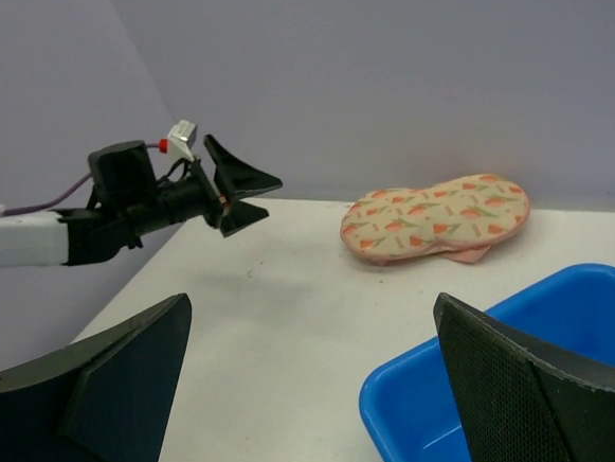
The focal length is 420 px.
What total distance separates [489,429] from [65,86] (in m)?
0.951

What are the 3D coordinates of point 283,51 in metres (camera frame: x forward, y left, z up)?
(0.771, 0.045, 0.330)

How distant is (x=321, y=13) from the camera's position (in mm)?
690

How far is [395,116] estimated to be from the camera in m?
0.752

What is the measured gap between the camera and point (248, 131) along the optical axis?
37.36 inches

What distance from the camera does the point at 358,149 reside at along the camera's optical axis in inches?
33.14

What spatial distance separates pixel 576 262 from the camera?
0.593m

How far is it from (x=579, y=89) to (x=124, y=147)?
62.1cm

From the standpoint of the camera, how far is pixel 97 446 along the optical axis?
8.4 cm

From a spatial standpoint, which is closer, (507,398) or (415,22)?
(507,398)

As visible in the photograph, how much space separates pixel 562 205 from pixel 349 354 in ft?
1.467

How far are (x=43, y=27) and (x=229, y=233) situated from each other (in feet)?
1.812

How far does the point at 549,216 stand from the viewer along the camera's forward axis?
0.676 metres

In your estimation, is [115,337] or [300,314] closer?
[115,337]

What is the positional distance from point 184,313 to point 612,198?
75.0 cm

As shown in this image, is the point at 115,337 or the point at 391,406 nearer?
the point at 115,337

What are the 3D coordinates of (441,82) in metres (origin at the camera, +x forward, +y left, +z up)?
(0.671, -0.217, 0.240)

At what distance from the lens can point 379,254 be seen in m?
0.676

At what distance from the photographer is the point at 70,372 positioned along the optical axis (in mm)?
76

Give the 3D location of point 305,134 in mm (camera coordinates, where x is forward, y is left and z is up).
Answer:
(877, 4, 202)

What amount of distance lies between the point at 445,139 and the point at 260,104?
38.4cm

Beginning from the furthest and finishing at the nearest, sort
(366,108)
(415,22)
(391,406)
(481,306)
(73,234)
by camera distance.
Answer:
(366,108) > (415,22) > (481,306) > (73,234) > (391,406)

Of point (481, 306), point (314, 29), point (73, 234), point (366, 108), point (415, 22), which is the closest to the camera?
point (73, 234)
